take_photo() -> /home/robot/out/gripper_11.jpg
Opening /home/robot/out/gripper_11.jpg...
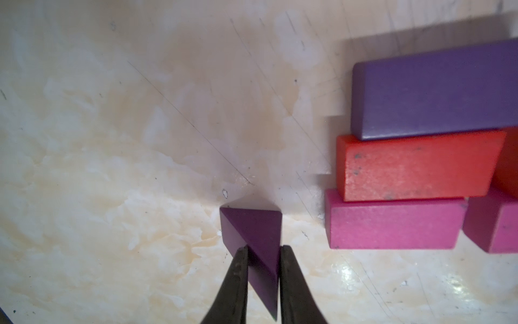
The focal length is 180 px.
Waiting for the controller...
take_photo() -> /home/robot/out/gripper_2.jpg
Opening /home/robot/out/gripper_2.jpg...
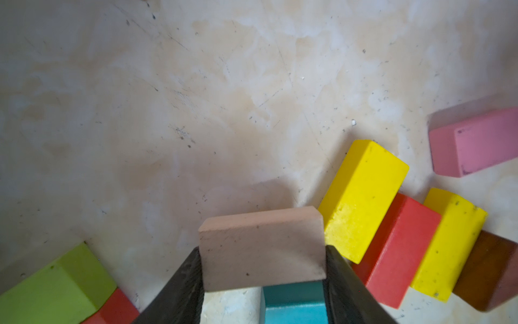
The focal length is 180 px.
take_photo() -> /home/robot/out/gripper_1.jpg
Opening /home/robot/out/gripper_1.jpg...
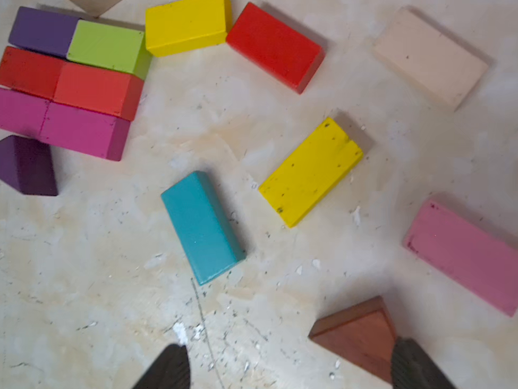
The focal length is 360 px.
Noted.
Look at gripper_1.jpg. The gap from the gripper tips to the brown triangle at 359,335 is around 4 inches.
